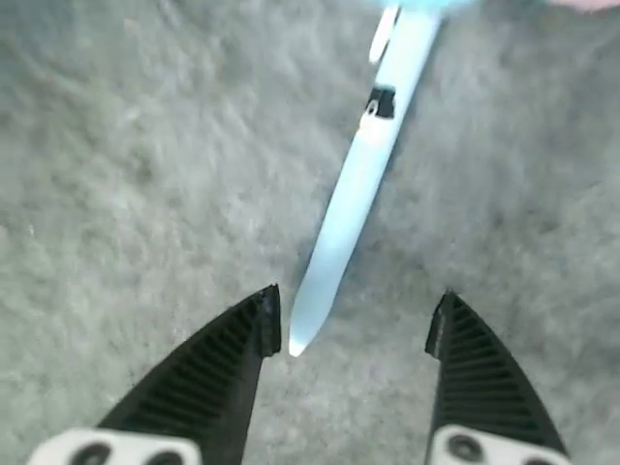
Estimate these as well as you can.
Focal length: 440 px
From the viewpoint of this shot, is pixel 258,347 under 2 in away? (Y/N)
N.
Find the real distance, not the image one, between pixel 258,347 and pixel 313,54. Tell me briefly.
Around 3.1 in.
Range to pixel 556,281? Tell me briefly.
Approximately 5.5 in.
